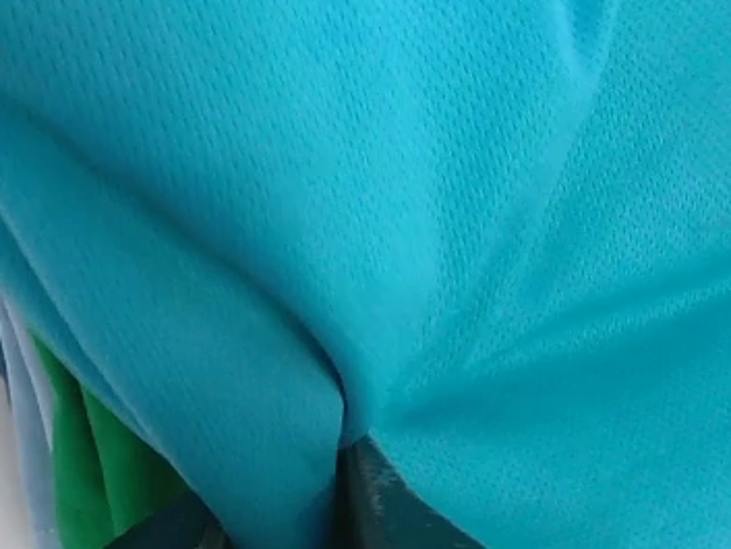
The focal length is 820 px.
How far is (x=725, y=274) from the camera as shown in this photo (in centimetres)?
19.9

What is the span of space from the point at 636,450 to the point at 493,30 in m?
0.099

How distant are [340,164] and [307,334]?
0.024 meters

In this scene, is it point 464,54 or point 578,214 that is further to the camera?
point 578,214

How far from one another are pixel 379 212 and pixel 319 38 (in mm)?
26

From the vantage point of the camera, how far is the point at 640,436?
7.31 inches

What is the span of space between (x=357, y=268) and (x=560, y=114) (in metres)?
0.061

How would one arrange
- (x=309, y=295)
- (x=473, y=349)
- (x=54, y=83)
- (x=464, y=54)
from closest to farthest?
(x=54, y=83) → (x=309, y=295) → (x=464, y=54) → (x=473, y=349)

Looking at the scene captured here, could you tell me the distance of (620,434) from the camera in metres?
0.184

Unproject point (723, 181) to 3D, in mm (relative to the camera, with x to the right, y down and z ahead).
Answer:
(80, -20, 191)

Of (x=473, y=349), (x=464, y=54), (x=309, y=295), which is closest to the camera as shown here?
(x=309, y=295)

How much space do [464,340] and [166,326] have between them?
7.8cm

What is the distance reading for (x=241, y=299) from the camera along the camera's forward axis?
10.8 centimetres

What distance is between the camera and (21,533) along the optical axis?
206mm

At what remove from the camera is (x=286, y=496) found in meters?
0.110

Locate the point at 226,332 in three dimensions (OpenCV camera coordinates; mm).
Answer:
(-18, 8, 106)

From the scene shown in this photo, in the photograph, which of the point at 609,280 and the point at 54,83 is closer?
the point at 54,83

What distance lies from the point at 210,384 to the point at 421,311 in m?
0.051

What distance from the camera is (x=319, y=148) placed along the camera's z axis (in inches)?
4.43

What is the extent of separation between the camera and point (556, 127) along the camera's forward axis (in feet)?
0.517

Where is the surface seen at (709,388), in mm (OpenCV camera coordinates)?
(80, 27, 194)

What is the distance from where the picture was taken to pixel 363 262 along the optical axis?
12.1 cm

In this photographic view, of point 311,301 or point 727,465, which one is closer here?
point 311,301
